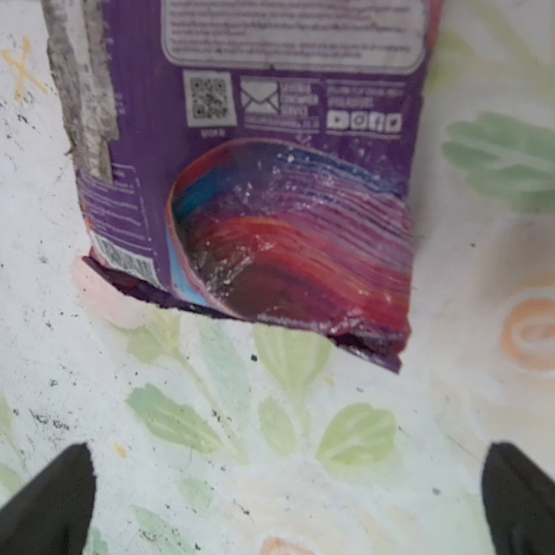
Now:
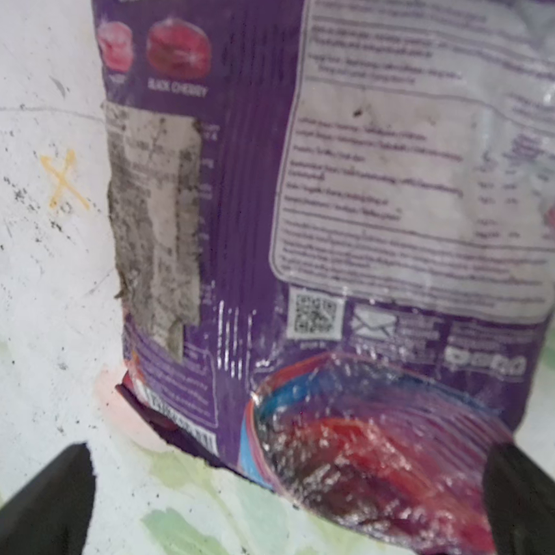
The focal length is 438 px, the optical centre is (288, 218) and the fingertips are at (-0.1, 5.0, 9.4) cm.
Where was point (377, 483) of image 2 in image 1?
[290, 276]
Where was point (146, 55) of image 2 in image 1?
out of view
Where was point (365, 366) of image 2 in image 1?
[260, 146]
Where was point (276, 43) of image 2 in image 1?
out of view
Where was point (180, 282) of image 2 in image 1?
[98, 97]
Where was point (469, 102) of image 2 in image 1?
out of view
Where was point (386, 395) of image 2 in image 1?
[281, 176]
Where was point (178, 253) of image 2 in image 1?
[92, 66]
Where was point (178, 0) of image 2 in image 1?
out of view
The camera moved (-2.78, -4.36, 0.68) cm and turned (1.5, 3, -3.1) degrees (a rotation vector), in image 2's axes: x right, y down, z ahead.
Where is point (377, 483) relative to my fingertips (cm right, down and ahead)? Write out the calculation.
Same point in image 1: (290, 276)
Lens distortion: small
Corrected for the turn = (290, 276) rotated by (-1.5, -3, 3.1) degrees = (264, 287)
Shift in y = 287 - 483 = -196 px
Pixels from centre = 287 - 218 = 69 px
Depth = (focal length × move down - pixels from centre × move ahead) / shift = (438 × (-4.36) - 69 × 0.68) / (-196) = (-1909.68 - 46.92) / (-196) = -1956.6 / (-196) = 10.0 cm
Right of the camera ≈ 2.1 cm
Down from the camera ≈ 5.6 cm
From the fingertips = (right, down, depth) - fingertips = (2.1, 5.6, 10.0) - (-0.1, 5.0, 9.4) = (2.2, 0.6, 0.6) cm
Would closing now pinch that exact spot? maybe
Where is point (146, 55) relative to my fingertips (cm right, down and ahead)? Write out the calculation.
Same point in image 1: out of view, so can't triangulate
Estimated depth ≈ 9.9 cm
Right of the camera ≈ -3.2 cm
Down from the camera ≈ -3.5 cm
From the fingertips = (right, down, depth) - fingertips = (-3.2, -3.5, 9.9) - (-0.1, 5.0, 9.4) = (-3.1, -8.5, 0.5) cm
Would closing now pinch that exact spot? no
